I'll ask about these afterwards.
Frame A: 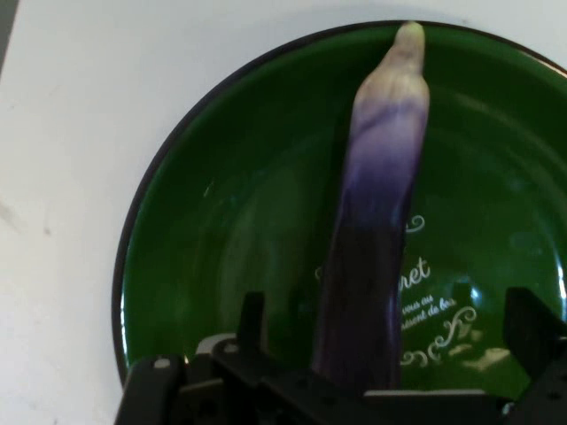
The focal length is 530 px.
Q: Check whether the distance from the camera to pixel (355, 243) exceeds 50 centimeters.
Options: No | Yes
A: No
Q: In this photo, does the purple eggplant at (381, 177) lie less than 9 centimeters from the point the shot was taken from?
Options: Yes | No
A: No
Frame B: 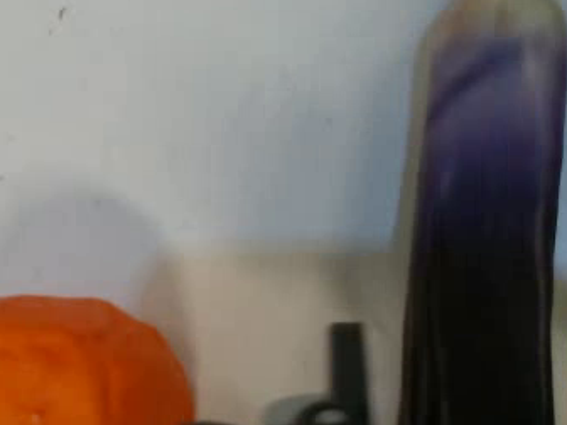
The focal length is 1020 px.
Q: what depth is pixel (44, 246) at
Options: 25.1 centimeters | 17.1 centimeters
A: 25.1 centimeters
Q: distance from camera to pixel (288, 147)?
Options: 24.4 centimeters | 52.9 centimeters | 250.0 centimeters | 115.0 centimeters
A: 24.4 centimeters
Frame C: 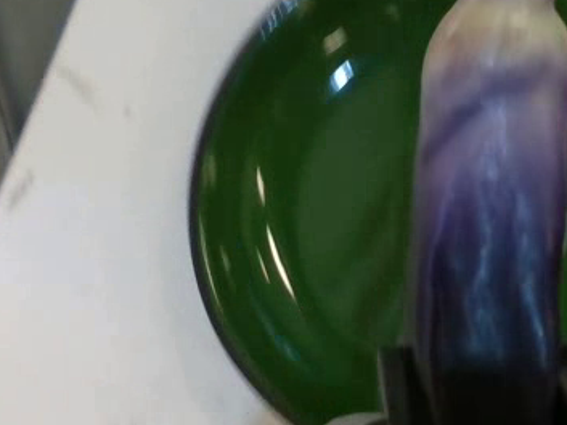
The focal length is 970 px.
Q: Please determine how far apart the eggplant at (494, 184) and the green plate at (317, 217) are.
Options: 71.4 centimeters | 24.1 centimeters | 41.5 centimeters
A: 24.1 centimeters
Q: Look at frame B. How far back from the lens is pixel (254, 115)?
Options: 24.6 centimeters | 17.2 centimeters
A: 24.6 centimeters
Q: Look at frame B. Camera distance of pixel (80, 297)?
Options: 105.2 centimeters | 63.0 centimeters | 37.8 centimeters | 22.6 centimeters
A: 22.6 centimeters
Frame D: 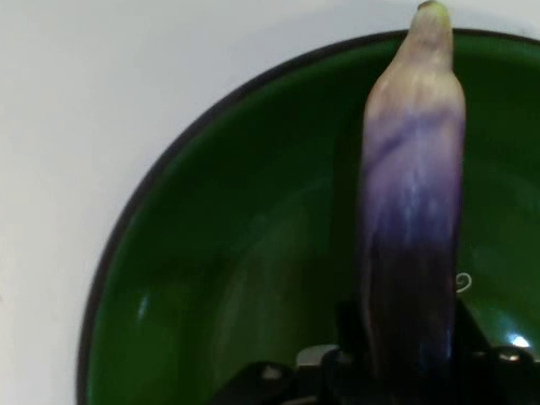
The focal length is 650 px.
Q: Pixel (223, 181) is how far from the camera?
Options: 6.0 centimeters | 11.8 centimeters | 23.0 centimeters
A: 23.0 centimeters
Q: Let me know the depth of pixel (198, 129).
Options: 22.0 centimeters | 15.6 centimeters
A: 22.0 centimeters
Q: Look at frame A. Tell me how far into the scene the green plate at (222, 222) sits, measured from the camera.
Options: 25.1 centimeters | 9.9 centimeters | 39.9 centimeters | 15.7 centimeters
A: 25.1 centimeters
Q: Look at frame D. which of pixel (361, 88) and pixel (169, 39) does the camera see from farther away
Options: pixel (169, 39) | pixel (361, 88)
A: pixel (169, 39)
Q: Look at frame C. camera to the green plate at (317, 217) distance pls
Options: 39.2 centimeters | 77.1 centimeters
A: 39.2 centimeters
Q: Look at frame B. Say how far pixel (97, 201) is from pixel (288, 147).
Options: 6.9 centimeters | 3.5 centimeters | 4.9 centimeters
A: 4.9 centimeters
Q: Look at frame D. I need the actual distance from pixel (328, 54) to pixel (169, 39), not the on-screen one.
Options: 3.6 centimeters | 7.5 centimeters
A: 7.5 centimeters
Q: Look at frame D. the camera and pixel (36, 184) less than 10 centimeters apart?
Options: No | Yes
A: No
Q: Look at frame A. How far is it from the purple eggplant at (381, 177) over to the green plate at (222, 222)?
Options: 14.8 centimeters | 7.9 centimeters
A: 7.9 centimeters
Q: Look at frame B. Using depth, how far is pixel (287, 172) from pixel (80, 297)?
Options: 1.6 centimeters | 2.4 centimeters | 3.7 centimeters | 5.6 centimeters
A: 5.6 centimeters
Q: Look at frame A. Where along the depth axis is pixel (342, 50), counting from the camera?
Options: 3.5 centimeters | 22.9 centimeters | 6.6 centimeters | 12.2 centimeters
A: 22.9 centimeters
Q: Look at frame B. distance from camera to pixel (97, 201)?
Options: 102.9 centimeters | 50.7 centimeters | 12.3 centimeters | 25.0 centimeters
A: 25.0 centimeters
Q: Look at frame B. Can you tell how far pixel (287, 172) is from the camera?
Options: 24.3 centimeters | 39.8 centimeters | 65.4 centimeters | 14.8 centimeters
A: 24.3 centimeters
